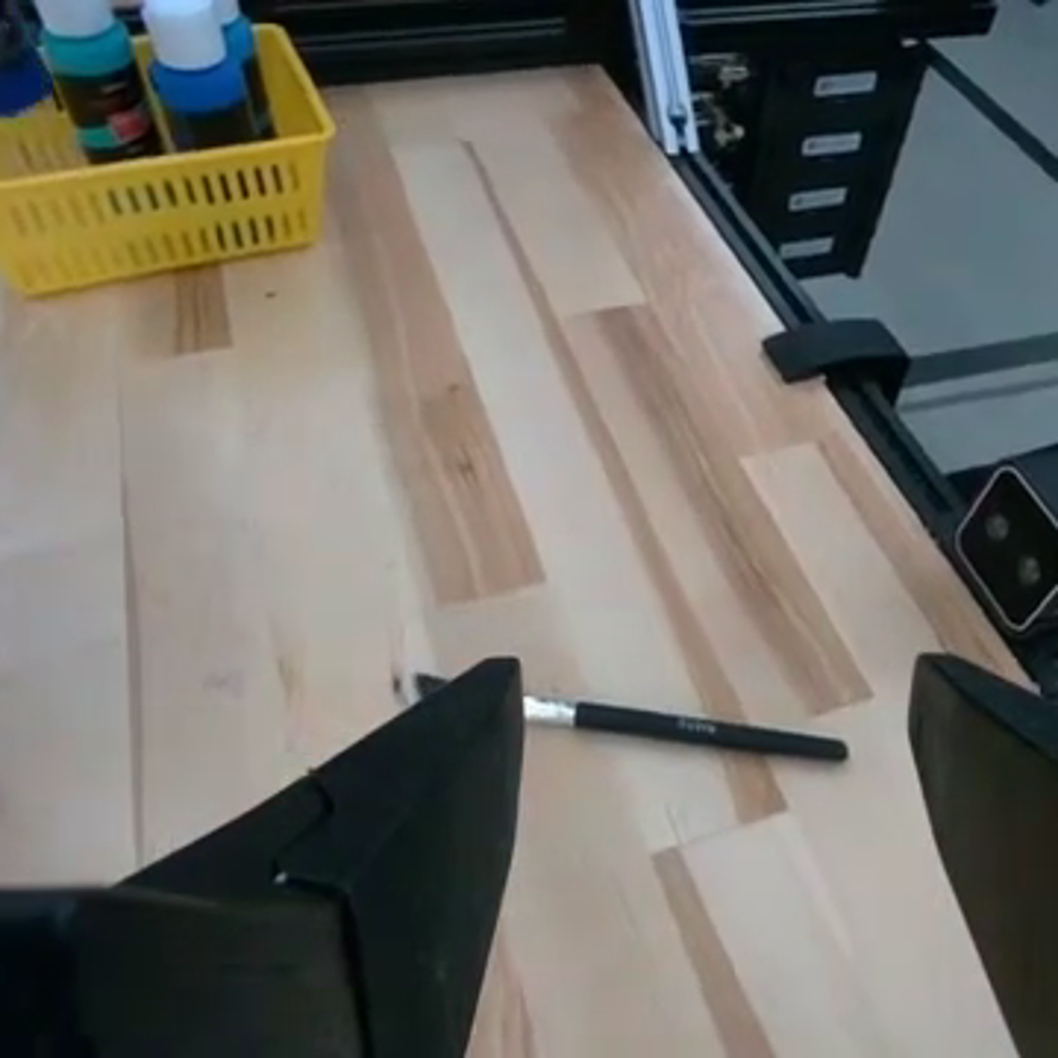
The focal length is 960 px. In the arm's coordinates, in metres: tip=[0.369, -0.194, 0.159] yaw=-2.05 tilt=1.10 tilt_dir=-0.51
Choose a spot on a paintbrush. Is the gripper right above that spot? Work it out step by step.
Paintbrush: pixel (700, 730)
Going straight down, the gripper lands: below the picture
Error right in the picture ≈ 0.016 m
Error up in the picture ≈ 0.095 m
Picture right, in the arm's axes = (cos(yaw), sin(yaw)) = (cos(-2.05), sin(-2.05)) = (-0.461, -0.887)
Picture up, in the arm's axes = (-sin(yaw), cos(yaw)) = (0.887, -0.461)
Move = error right × picture right + error up × picture up = 0.016 × (-0.461, -0.887) + 0.095 × (0.887, -0.461) = (0.077, -0.058) m
Target = tip + move = (0.369, -0.194) + (0.077, -0.058) = (0.446, -0.252) m
Length of the move = √(0.077² + (-0.058)²) = 0.096 m
Lined up (within 0.02 m)? 0.096 ≥ 0.02, so no
